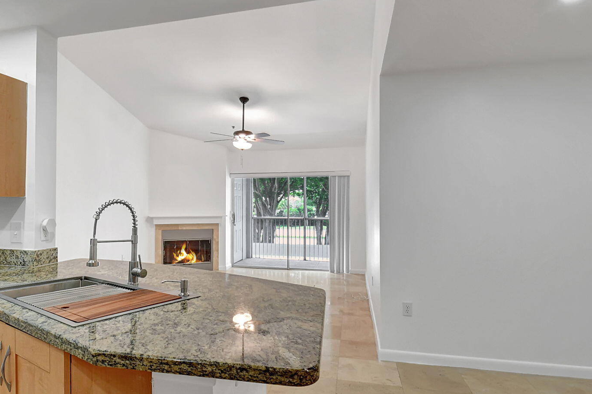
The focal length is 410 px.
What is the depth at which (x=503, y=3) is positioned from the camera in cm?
236

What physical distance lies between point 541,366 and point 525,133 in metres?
1.72

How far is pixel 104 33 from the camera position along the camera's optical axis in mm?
3551

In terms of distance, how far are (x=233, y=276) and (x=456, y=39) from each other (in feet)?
6.70

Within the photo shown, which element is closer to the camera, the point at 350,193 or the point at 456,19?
the point at 456,19

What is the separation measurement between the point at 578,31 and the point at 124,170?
4716 mm

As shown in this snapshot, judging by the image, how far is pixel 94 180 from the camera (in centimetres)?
435

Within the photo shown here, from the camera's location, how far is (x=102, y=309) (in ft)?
4.22

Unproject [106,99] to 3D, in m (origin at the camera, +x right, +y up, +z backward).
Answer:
(-2.32, 1.18, -4.73)

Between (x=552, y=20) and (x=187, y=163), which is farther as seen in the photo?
(x=187, y=163)

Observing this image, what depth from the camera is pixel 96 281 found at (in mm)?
1819

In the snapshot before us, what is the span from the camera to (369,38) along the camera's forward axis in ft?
12.0

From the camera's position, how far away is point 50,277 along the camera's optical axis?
6.06ft

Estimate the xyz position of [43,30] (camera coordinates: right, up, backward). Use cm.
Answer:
(-160, 105, -242)

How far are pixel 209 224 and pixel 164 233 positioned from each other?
0.91 meters

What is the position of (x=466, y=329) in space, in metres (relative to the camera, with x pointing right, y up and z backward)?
(1.28, -1.03, -3.30)

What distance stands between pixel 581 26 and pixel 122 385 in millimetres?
3123

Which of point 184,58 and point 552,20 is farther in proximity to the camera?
point 184,58

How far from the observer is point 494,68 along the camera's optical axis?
3.31 meters

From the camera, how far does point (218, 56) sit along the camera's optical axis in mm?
3951

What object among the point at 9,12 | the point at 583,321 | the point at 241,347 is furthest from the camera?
the point at 583,321

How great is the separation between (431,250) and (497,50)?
1.47 m

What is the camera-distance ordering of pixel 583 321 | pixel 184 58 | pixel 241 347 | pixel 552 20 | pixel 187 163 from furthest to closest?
pixel 187 163
pixel 184 58
pixel 583 321
pixel 552 20
pixel 241 347
